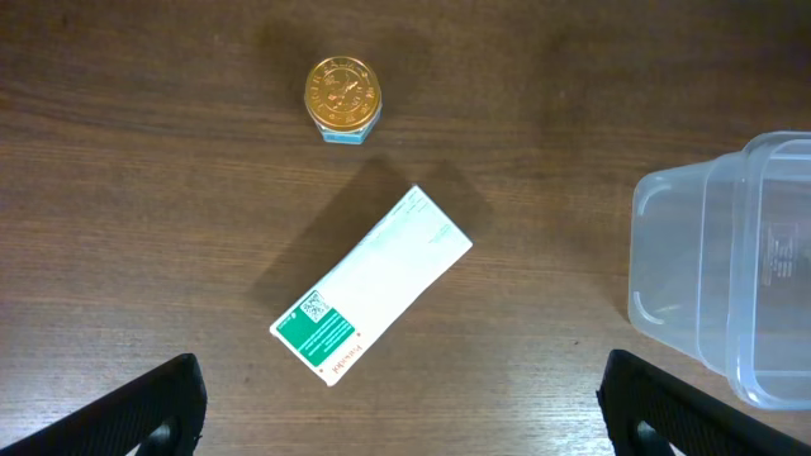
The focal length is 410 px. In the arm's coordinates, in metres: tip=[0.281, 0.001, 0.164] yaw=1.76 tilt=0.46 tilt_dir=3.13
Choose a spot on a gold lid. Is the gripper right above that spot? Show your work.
Gold lid: at (342, 93)
Spot straight below the gripper: (380, 285)
Error right in the picture ≈ -0.022 m
Error up in the picture ≈ 0.105 m
Picture right, in the arm's axes = (cos(yaw), sin(yaw)) = (cos(1.76), sin(1.76)) = (-0.188, 0.982)
Picture up, in the arm's axes = (-sin(yaw), cos(yaw)) = (-0.982, -0.188)
Move = error right × picture right + error up × picture up = -0.022 × (-0.188, 0.982) + 0.105 × (-0.982, -0.188) = (-0.099, -0.041) m
Goal = tip + move = (0.281, 0.001) + (-0.099, -0.041) = (0.182, -0.040) m
Length of the move = √((-0.099)² + (-0.041)²) = 0.107 m
Lined up (within 0.02 m)? 0.107 ≥ 0.02, so no
